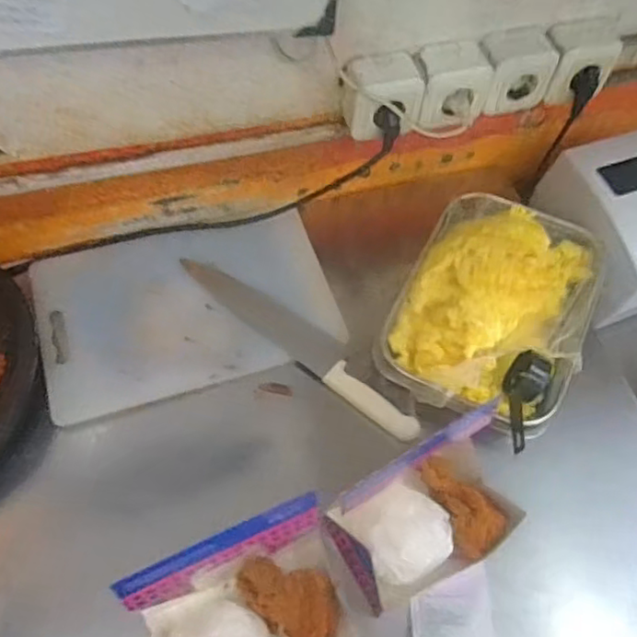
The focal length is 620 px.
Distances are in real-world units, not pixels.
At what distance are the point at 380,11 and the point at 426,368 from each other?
0.381 metres

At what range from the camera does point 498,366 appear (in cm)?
70.7

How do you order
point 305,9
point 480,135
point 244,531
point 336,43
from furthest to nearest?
point 480,135
point 336,43
point 305,9
point 244,531

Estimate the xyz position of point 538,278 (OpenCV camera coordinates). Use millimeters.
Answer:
(265, -48, 743)

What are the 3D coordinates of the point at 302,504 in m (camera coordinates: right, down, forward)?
(-0.014, 0.160, 0.531)

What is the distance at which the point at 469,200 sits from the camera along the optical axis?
807 millimetres

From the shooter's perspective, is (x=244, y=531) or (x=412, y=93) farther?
(x=412, y=93)

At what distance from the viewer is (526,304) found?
0.721m

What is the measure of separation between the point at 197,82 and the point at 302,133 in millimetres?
152

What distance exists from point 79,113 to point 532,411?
597mm

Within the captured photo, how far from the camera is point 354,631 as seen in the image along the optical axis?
0.611m

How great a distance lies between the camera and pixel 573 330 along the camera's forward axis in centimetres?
71.5

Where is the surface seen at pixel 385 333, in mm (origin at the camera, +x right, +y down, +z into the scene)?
(76, 17, 709)

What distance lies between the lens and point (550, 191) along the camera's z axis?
0.864 m

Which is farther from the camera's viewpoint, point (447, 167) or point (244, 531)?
point (447, 167)

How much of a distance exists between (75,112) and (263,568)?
1.662 ft

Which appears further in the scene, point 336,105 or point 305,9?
point 336,105

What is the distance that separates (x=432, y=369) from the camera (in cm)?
68.3

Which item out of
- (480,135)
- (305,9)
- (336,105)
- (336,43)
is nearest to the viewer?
(305,9)

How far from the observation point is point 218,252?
2.747 feet

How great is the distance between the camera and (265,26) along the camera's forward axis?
1.956 feet

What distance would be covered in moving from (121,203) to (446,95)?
42.0 centimetres

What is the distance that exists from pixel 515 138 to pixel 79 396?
0.692 metres
